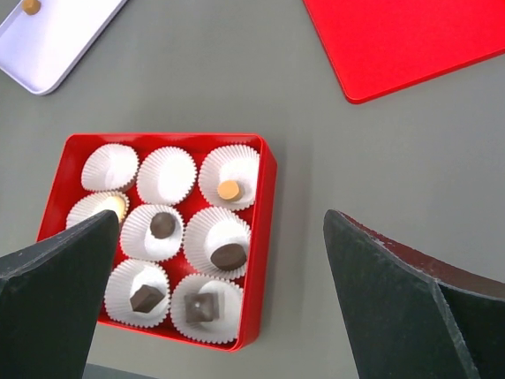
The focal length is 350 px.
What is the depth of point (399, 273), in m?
0.085
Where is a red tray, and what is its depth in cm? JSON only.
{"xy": [66, 193], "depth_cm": 41.8}
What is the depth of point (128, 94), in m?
0.493
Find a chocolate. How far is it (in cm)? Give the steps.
Position in the image: (229, 257)
Opposite edges: (224, 246), (232, 269)
Apparent size = √((232 − 224)² + (269 − 246)²) = 24 px
Physical size ≈ 2.5 cm
Distance = focal length × physical size ÷ apparent size = 350 × 2.5 ÷ 24 = 36.5 cm
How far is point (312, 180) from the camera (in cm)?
37.3
